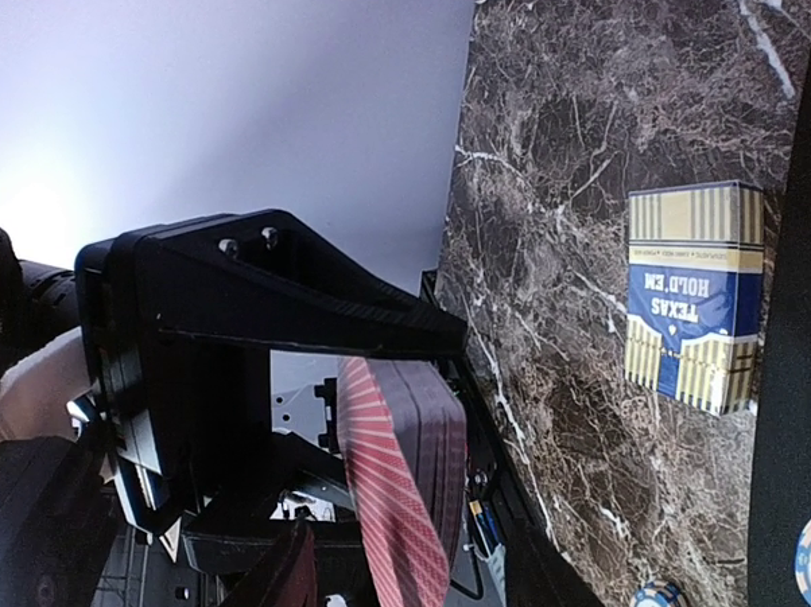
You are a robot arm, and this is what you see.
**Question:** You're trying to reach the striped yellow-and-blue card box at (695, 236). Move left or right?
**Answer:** right

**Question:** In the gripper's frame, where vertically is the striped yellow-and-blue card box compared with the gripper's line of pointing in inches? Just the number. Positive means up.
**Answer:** +1.9

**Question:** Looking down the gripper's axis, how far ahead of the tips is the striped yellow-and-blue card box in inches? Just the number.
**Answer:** 3.7

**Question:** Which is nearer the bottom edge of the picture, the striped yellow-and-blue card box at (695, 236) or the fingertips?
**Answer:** the fingertips

